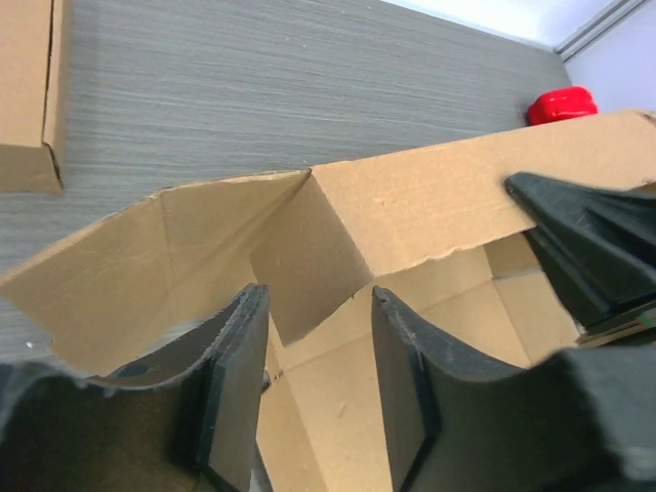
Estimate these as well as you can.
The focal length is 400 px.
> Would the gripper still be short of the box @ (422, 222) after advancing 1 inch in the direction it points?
Yes.
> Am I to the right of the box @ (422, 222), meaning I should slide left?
No.
